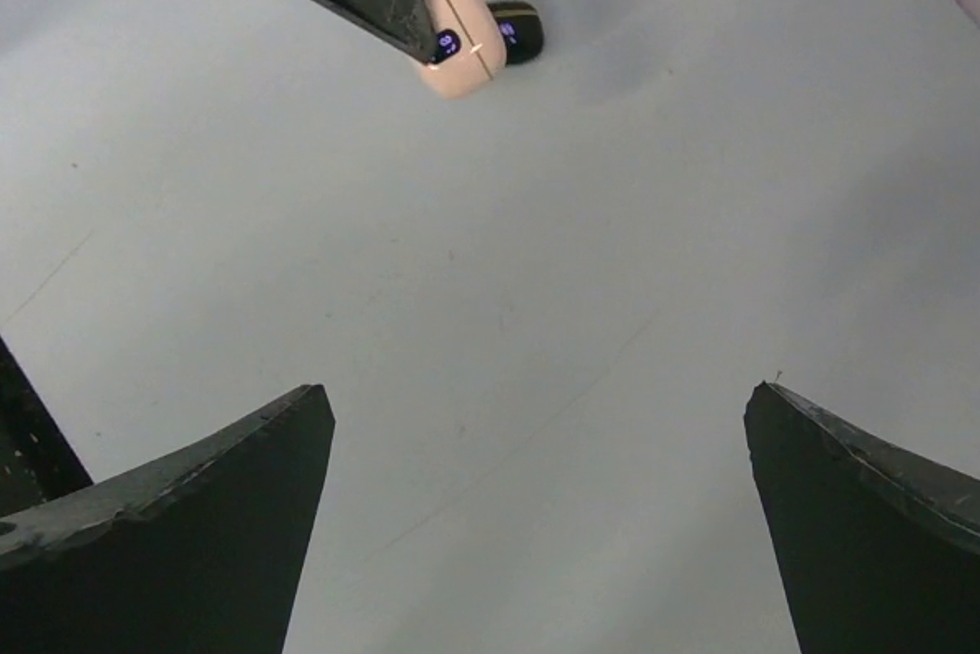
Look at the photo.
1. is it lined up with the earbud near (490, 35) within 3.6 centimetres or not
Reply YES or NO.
NO
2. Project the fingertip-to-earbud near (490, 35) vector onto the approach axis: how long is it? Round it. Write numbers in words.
twenty-four centimetres
